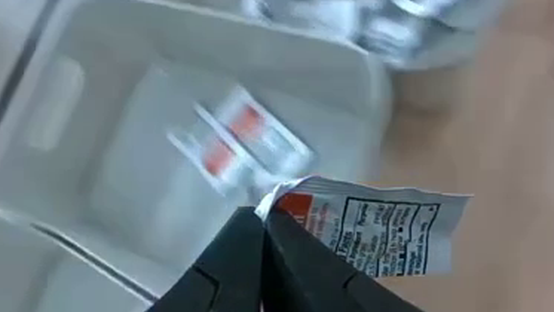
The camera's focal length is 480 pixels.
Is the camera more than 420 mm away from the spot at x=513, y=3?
No.
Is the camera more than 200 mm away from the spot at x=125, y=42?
Yes.
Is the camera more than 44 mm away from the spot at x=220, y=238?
Yes.
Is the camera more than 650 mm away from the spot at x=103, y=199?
No.
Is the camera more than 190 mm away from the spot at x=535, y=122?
Yes.
